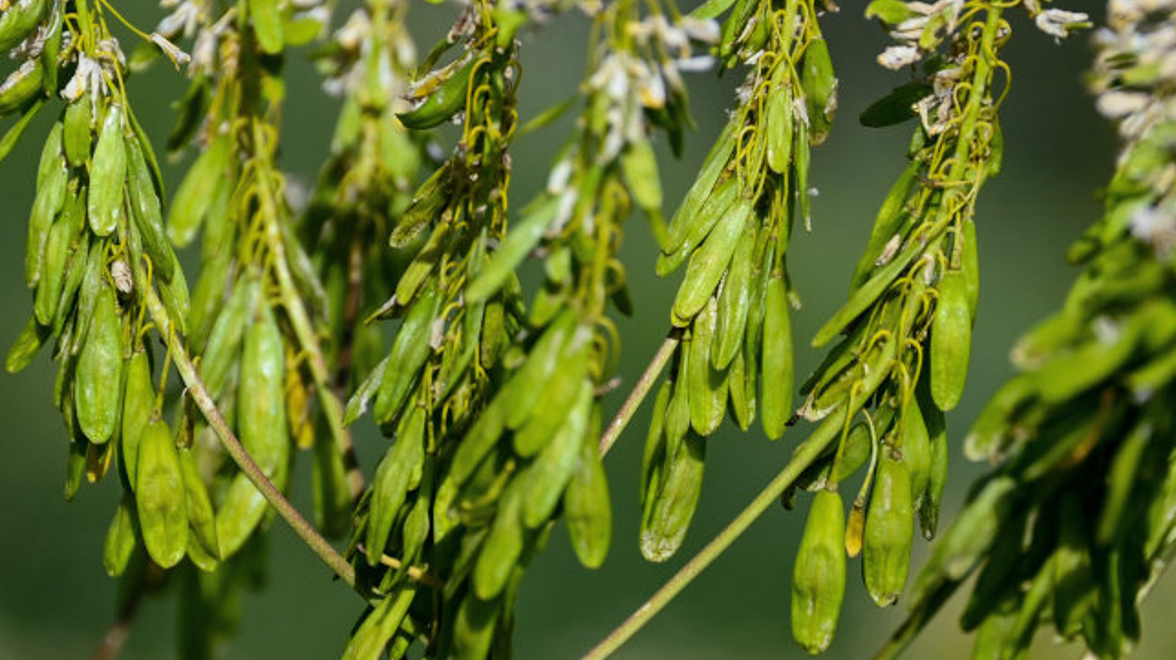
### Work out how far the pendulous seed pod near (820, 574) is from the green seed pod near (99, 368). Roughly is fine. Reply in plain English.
Estimated: 68 millimeters.

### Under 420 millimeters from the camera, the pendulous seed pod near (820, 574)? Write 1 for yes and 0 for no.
1

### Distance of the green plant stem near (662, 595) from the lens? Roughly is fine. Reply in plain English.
228 millimeters or so.

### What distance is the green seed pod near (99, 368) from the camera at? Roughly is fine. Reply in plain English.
Close to 231 millimeters.

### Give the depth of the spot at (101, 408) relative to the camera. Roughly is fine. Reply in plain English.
Its depth is about 230 millimeters.

